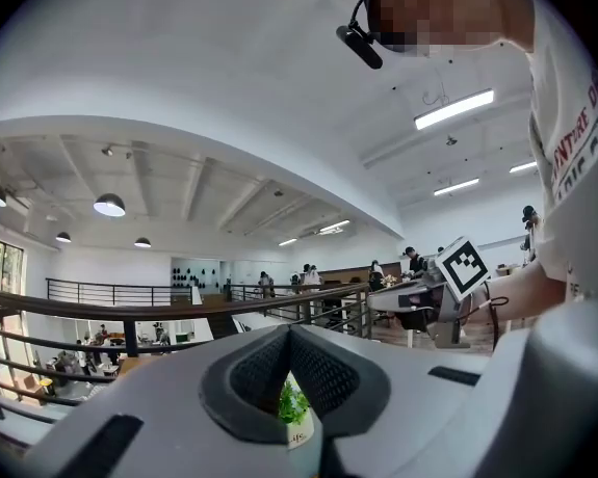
**Question:** Is the spot at pixel <182, 191> farther from the camera than the spot at pixel <326, 267>, or is it the other way around?
**Answer:** The spot at pixel <326, 267>.

**Question:** I'd like to know the distance between the spot at pixel <257, 113> and the spot at pixel <207, 182>. A rough figure will do.
**Answer:** 2.9 m.

**Question:** I'd like to know the distance between the spot at pixel <182, 191> and the spot at pixel <369, 136>. A rough figure will do.
**Answer:** 4.7 m.

**Question:** How far is the spot at pixel <371, 128> to the spot at pixel <326, 267>? A rough figure will do.
**Answer:** 4.6 m.

